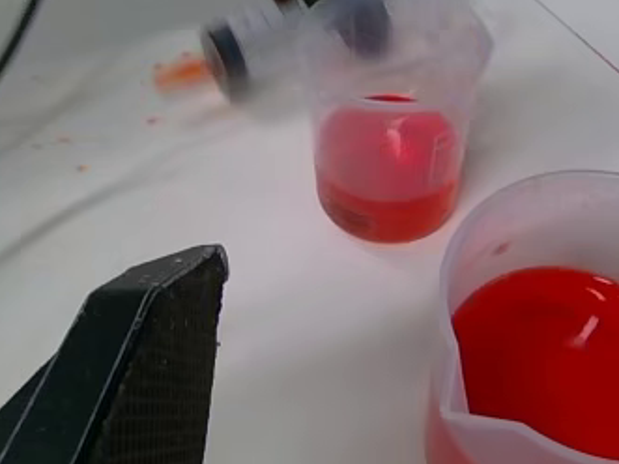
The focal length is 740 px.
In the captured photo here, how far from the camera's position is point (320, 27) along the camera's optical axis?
0.287 metres

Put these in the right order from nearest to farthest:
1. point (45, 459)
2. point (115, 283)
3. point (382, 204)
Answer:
point (45, 459)
point (115, 283)
point (382, 204)

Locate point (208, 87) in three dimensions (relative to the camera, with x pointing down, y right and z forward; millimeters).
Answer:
(-76, -52, 392)

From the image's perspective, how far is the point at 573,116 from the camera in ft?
1.242

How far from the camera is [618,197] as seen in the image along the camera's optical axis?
0.732 ft

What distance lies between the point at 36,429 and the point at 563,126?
1.167 ft

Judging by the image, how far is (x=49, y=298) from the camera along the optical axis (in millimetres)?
320

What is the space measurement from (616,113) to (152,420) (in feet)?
1.195

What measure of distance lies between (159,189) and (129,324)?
0.947 feet

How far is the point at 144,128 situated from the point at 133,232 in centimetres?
6.5

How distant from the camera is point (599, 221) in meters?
0.232

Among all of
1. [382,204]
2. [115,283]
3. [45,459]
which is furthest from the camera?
[382,204]

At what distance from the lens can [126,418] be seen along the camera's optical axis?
66 millimetres

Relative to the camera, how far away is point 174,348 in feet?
0.257

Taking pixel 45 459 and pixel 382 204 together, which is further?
pixel 382 204

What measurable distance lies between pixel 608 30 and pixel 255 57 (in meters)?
0.212

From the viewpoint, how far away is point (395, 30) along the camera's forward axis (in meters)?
0.301

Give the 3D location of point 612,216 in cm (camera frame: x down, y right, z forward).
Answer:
(-0.5, 9.7, 22.9)

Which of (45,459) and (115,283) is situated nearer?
(45,459)

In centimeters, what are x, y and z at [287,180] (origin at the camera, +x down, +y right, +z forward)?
(-2.5, -1.0, 35.4)

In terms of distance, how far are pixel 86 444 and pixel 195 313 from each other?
0.089 feet

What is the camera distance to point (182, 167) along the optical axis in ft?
1.185
